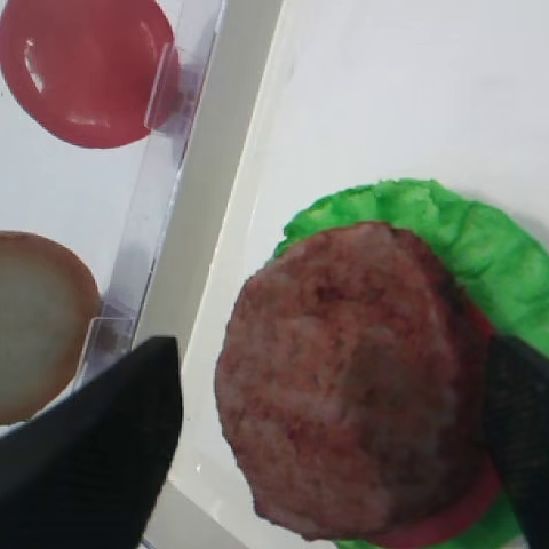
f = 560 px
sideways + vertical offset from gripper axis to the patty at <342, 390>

right: 0.003 meters, then down: 0.024 meters

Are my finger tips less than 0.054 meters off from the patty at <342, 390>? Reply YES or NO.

YES

